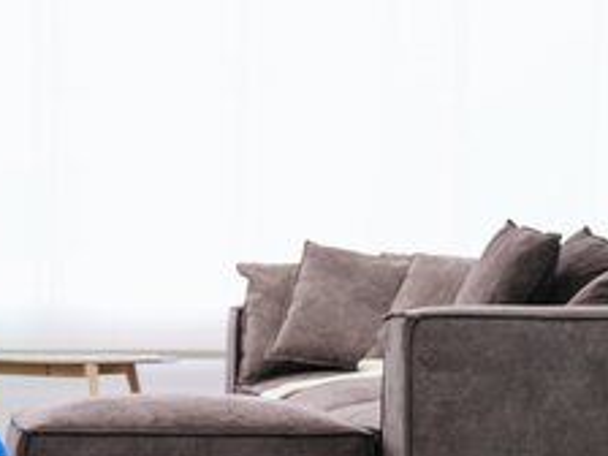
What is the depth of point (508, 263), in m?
3.037
